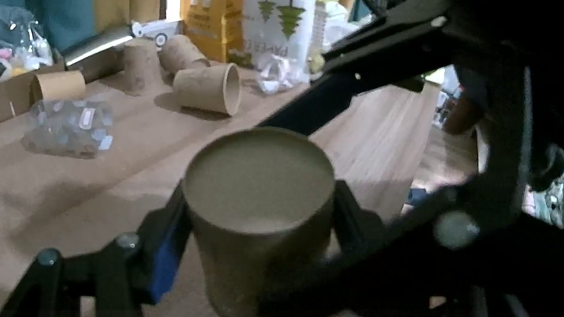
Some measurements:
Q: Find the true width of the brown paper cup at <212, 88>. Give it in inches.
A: 2.3in wide.
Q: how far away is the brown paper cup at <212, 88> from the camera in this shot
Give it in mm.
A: 371mm from the camera.
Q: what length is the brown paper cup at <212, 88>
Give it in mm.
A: 98mm.
